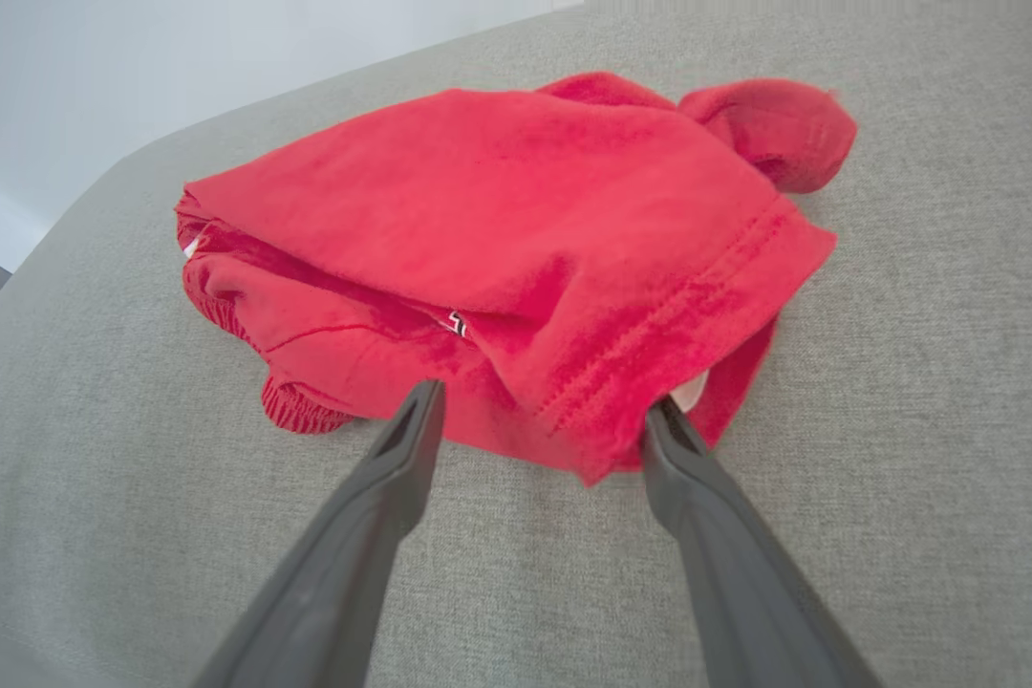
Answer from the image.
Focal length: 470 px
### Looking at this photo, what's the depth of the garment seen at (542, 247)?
About 5.2 in.

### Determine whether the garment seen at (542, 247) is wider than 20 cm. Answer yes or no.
No.

